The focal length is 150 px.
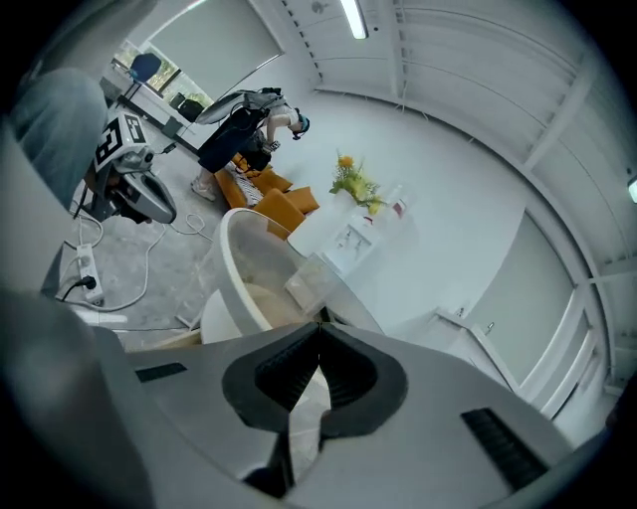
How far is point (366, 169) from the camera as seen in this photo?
5.154ft

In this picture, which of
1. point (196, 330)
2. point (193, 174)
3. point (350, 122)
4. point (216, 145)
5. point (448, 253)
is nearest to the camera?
point (196, 330)

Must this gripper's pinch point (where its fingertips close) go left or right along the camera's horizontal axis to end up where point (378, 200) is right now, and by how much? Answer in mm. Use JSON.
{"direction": "right", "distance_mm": 190}

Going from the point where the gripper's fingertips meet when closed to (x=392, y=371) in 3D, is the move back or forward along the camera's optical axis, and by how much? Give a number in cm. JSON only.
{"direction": "back", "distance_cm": 5.5}

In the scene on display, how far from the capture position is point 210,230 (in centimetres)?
95.6

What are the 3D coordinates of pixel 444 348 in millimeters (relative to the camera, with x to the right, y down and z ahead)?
(708, 565, 620)

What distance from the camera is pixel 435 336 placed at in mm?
795

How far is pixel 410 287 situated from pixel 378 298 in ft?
0.947

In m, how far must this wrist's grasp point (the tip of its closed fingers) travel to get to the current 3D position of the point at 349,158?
0.448

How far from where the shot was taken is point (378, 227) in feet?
3.708

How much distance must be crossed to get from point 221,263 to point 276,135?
318.5cm

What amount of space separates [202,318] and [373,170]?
1859mm

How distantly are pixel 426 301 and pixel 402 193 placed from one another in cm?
92.6

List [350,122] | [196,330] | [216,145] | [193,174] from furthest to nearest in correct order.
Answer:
[350,122], [193,174], [216,145], [196,330]

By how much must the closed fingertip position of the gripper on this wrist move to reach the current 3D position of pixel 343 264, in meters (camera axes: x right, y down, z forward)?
(0.185, 0.063, 0.991)

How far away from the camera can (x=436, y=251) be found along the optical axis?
1.137 m

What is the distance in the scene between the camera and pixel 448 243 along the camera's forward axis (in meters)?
1.109

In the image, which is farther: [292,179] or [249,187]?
[292,179]

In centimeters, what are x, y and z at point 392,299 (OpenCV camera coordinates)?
(62.2, 43.2, 118.1)

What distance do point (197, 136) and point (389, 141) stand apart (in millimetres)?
3147

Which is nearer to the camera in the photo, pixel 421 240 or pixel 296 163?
pixel 421 240

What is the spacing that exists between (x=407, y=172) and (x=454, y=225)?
0.726m

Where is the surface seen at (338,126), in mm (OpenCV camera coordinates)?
(291, -1855, 1914)

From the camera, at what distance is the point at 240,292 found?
0.136 m

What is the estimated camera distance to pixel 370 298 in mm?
1248

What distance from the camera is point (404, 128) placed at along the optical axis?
5.022 feet
